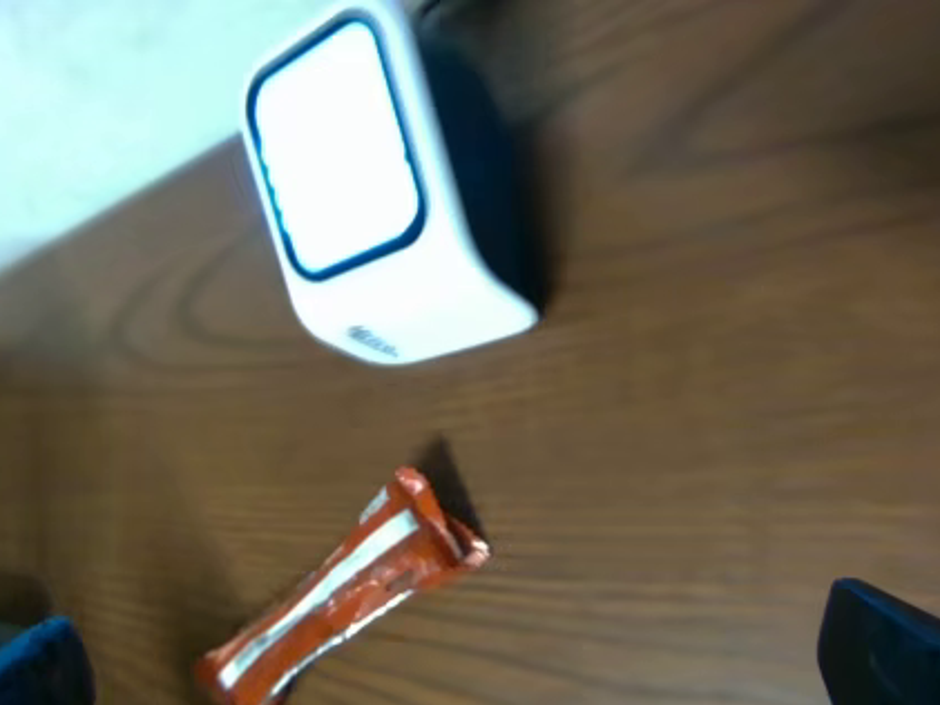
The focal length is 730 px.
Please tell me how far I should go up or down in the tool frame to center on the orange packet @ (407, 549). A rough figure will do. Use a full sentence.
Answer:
The gripper's vertical error to the orange packet @ (407, 549), expressed in its own frame, is 4 in down.
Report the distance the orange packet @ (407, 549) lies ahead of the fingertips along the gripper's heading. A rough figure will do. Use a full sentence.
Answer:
Projected onto the approach axis, the distance from the fingertips to the orange packet @ (407, 549) comes to 7 in.
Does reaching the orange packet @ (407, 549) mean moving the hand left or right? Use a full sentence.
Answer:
Compared with the jaws, the orange packet @ (407, 549) is off to the left.
